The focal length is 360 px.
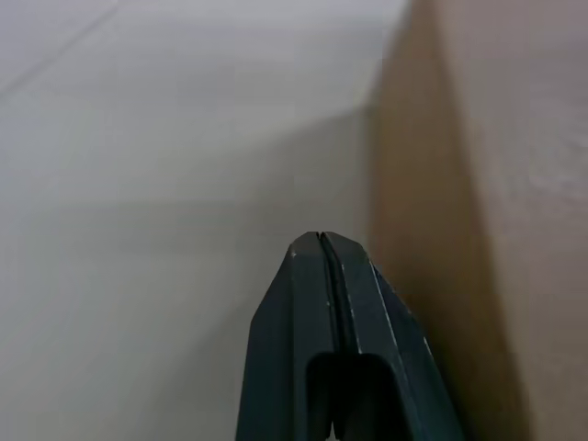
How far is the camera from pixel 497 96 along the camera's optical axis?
72 millimetres

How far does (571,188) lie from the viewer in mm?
63

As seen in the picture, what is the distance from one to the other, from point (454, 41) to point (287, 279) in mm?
64

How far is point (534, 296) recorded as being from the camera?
0.057m

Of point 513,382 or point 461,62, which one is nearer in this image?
point 513,382

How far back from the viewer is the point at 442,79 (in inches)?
3.21

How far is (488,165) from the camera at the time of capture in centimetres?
6.6

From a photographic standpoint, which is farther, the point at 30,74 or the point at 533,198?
the point at 30,74

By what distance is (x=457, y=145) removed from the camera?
7.2 cm

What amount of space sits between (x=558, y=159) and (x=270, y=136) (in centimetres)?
9.5

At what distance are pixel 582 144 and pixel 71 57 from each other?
0.610ft

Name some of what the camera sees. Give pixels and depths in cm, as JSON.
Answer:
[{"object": "box wall", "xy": [478, 183], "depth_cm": 6.5}]

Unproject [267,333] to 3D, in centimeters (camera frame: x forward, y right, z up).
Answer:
(6.1, -0.4, -1.9)

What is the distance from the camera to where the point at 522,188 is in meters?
0.064

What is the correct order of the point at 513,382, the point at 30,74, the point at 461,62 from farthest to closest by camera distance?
the point at 30,74
the point at 461,62
the point at 513,382

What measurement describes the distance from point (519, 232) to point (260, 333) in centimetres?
4.7

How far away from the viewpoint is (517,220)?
0.062 meters

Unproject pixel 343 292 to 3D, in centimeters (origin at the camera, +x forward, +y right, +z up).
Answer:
(6.4, 0.9, -1.3)
